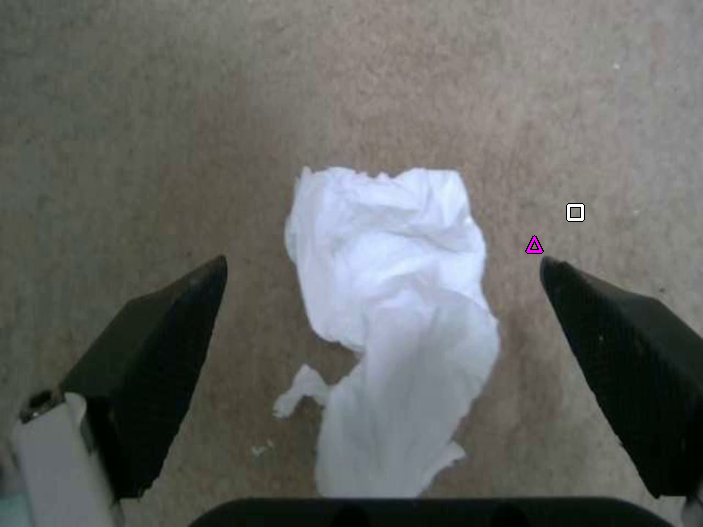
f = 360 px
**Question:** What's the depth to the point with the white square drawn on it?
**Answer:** 174 mm

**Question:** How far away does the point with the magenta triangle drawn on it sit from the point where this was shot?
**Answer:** 168 mm

